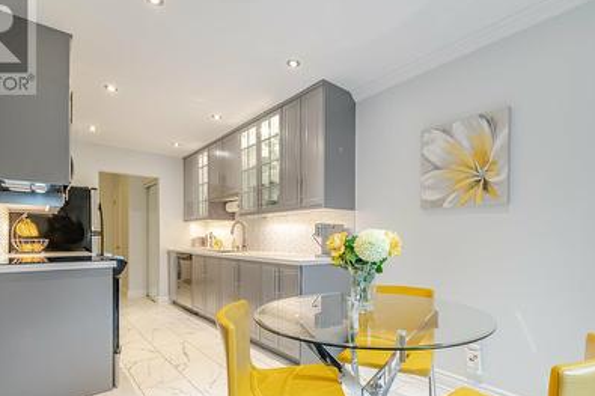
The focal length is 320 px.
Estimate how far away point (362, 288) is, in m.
1.579
